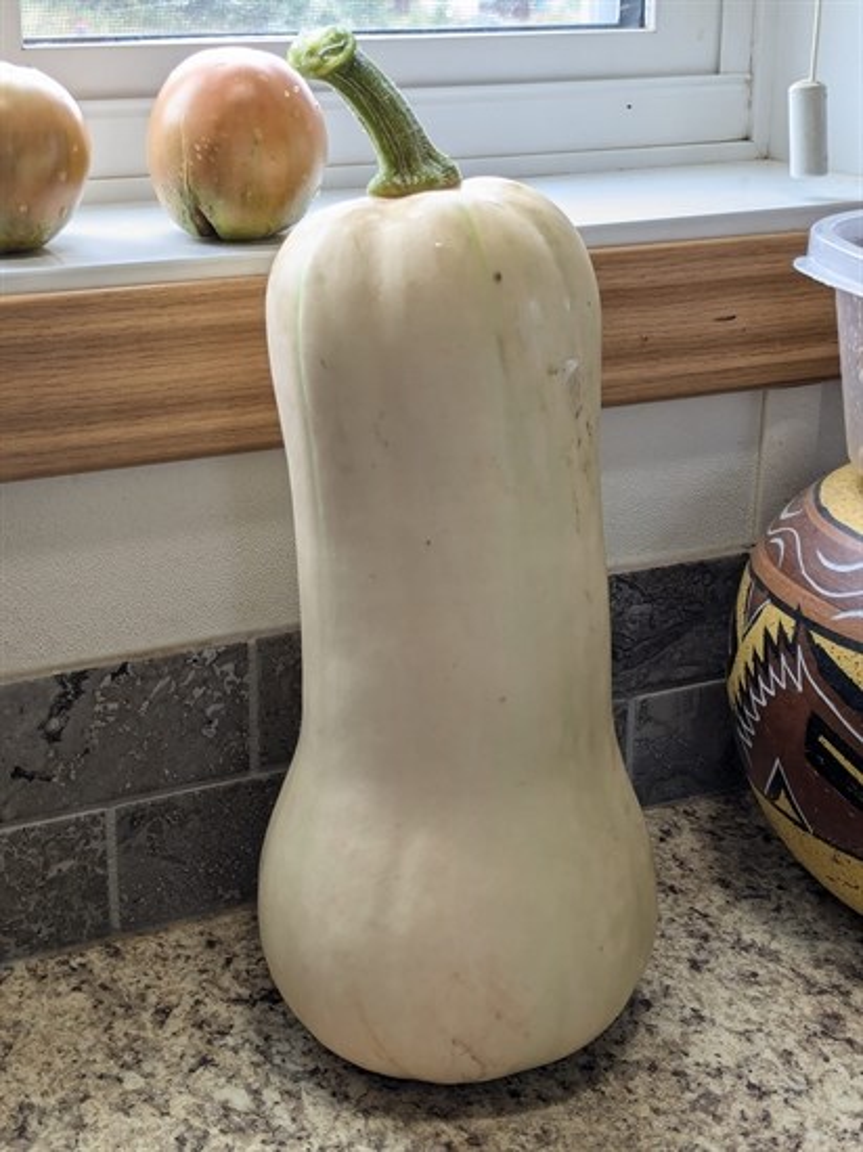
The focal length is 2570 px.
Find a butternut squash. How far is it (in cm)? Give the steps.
Pixel: (445, 625)
Endpoints: (352, 38), (470, 1077)
Span in the image = √((470 − 352)² + (1077 − 38)²) = 1046 px
Physical span ≈ 39.2 cm
Depth = focal length × physical span ÷ span in the image = 2570 × 39.2 ÷ 1046 = 96.3 cm
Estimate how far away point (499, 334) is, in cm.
92.8
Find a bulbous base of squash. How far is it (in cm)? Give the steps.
Pixel: (457, 922)
Endpoints: (260, 926), (654, 914)
Span in the image = √((654 − 260)² + (926 − 914)²) = 394 px
Physical span ≈ 15.0 cm
Depth = focal length × physical span ÷ span in the image = 2570 × 15.0 ÷ 394 = 97.8 cm
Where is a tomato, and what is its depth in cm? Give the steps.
Pixel: (235, 145)
Endpoints: (233, 47), (239, 239)
Span in the image = √((239 − 233)² + (239 − 47)²) = 192 px
Physical span ≈ 7.6 cm
Depth = focal length × physical span ÷ span in the image = 2570 × 7.6 ÷ 192 = 101.7 cm
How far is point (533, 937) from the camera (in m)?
0.98
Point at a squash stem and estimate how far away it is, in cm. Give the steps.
Pixel: (375, 114)
Endpoints: (313, 32), (434, 189)
Span in the image = √((434 − 313)² + (189 − 32)²) = 198 px
Physical span ≈ 7.4 cm
Depth = focal length × physical span ÷ span in the image = 2570 × 7.4 ÷ 198 = 96.1 cm
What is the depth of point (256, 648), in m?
1.08
